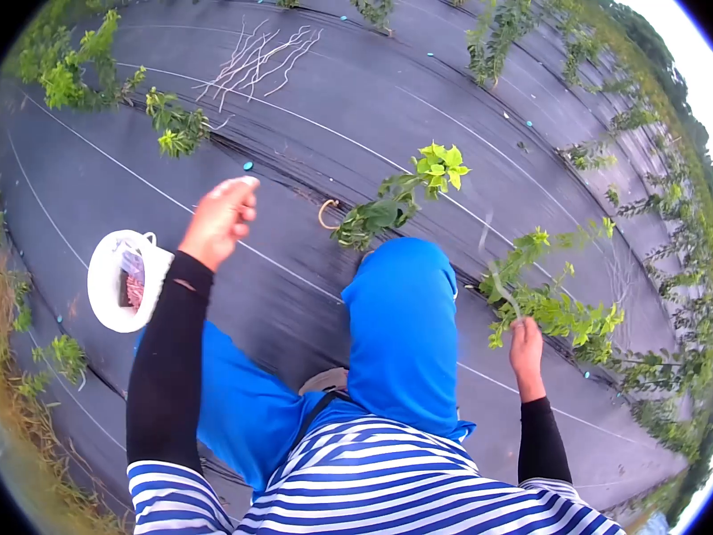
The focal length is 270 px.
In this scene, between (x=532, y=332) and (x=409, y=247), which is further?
(x=532, y=332)

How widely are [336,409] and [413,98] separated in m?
1.076

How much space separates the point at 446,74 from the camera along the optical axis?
952mm

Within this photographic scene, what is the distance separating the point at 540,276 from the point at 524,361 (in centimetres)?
57.8

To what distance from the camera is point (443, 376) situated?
34.1cm

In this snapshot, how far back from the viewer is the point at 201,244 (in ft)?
0.901

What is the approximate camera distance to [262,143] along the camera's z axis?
0.753 meters

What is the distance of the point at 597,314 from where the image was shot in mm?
358

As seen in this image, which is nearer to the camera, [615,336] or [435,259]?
[435,259]

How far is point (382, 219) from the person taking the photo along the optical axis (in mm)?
488

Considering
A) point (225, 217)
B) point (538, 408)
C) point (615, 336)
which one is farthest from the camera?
point (615, 336)

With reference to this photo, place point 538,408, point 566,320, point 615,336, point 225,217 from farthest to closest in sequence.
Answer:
point 615,336 → point 566,320 → point 538,408 → point 225,217

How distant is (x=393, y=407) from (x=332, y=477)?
0.449 feet

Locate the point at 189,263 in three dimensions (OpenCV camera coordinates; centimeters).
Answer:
(-19.4, -0.5, 27.5)

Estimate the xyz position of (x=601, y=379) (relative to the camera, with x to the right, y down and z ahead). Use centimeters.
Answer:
(105.9, 47.8, 74.4)

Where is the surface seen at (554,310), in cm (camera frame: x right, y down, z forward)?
(44.5, 9.4, 49.4)

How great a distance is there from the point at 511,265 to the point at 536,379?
13.27 inches

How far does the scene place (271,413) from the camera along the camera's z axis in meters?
0.359

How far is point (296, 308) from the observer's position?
750 millimetres

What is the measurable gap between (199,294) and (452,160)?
34.7 cm

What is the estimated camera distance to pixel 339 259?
757 millimetres

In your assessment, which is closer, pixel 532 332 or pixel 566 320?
pixel 532 332

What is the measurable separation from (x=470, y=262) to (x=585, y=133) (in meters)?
1.182
